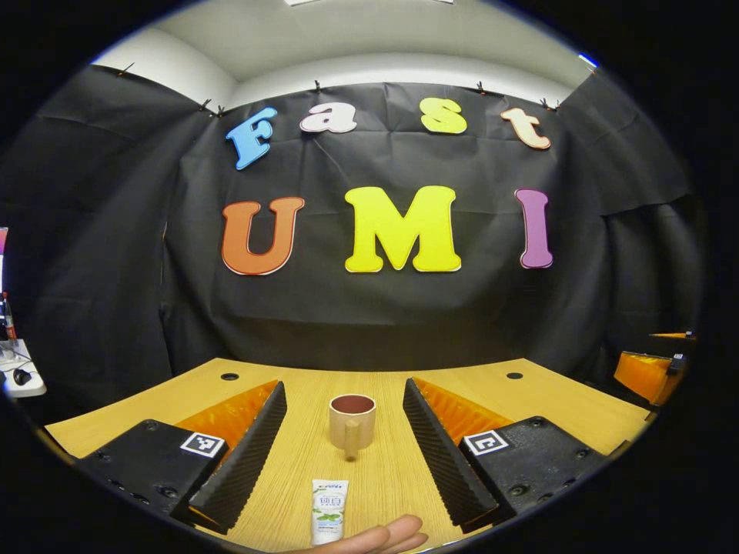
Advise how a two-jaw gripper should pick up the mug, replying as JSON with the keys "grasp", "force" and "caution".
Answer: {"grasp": "close the jaws on opposite sides of the body, with the handle facing the camera between them", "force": "gentle but firm", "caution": "keep it upright in case there is liquid inside"}
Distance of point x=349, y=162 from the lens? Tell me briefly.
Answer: Roughly 29.0 in from the viewpoint.
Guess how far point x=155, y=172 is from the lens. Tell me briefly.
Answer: About 22.9 in.
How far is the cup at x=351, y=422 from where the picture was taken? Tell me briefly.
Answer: Somewhere near 11.2 in.
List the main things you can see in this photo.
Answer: A mug, a white and green tube, a wooden table, two gripper jaws, part of a hand, a black curtain and colorful letters are in view.
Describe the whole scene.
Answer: A fisheye view looks across a light wooden table between two black and orange gripper jaws, with a mug standing between them. A white and green tube lies nearer the camera, beside the fingers of a hand. Behind the table, a black curtain carries big colorful letters spelling "Fast UMI".
